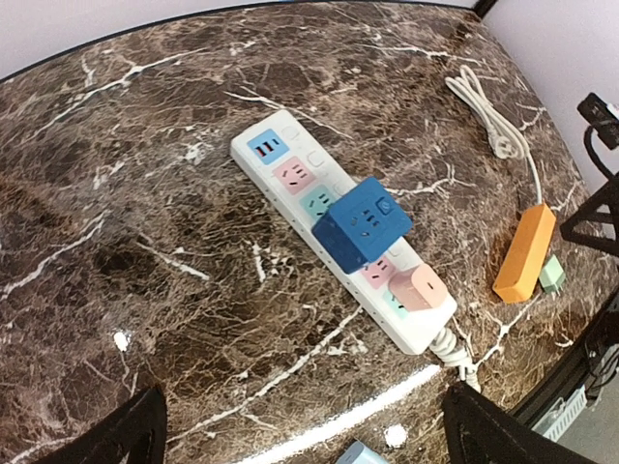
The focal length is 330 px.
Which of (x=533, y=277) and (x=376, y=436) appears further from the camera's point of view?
(x=533, y=277)

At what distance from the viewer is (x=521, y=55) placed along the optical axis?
0.609 meters

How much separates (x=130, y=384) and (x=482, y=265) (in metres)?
0.440

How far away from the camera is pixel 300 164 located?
1.125 feet

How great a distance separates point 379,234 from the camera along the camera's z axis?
274 millimetres

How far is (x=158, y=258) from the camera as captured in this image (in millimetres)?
315

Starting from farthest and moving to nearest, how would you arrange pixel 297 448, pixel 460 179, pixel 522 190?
pixel 522 190 > pixel 460 179 > pixel 297 448

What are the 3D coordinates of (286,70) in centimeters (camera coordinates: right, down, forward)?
(-2.0, -22.1, 41.5)

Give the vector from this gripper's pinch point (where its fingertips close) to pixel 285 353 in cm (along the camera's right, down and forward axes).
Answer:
(-1.8, 6.6, 22.4)

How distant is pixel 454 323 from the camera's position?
14.35 inches

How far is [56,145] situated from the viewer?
319 millimetres

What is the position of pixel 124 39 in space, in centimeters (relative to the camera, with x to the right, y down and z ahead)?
(-25.7, -28.1, 37.8)

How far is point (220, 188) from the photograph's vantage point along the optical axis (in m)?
0.349

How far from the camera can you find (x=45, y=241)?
290mm

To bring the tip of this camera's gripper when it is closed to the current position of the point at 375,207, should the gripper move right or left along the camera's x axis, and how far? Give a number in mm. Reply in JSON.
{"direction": "right", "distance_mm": 61}

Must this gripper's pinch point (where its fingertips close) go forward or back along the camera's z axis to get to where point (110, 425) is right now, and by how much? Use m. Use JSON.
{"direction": "back", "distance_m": 0.029}

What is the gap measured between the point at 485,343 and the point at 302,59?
1.498 ft

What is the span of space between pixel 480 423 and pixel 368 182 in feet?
0.780

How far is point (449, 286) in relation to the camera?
0.377 m

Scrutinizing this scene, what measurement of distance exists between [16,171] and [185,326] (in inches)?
11.37

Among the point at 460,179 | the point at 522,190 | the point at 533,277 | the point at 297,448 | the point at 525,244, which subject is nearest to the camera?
the point at 297,448

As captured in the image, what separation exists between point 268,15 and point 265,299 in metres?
0.421

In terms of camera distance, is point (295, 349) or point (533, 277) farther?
point (533, 277)

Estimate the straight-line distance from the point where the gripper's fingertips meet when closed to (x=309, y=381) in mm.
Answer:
240

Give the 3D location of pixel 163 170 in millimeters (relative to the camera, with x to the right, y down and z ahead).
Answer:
(-151, -69, 341)

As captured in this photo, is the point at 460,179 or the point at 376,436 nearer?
the point at 376,436

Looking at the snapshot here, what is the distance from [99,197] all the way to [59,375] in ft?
0.645
